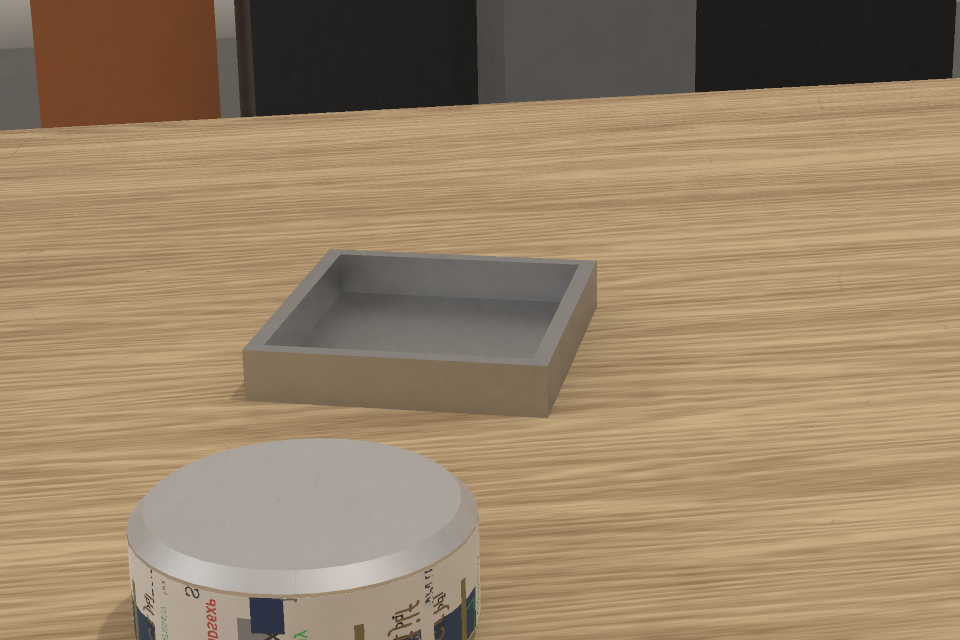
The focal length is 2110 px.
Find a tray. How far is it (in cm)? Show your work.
Pixel: (430, 322)
Edge pixels: (263, 325), (582, 339)
Apparent size = √((582 - 263)² + (339 - 325)²) = 319 px
Physical size ≈ 10.6 cm
Distance = focal length · physical size / apparent size = 2110 · 10.6 / 319 = 70.1 cm
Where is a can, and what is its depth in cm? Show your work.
Pixel: (306, 546)
Edge pixels: (127, 539), (478, 539)
Apparent size = 478 - 127 = 351 px
Physical size ≈ 8.3 cm
Distance = focal length · physical size / apparent size = 2110 · 8.3 / 351 = 49.9 cm
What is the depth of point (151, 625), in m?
0.495
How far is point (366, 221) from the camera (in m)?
0.852
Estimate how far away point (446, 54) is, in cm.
255.3
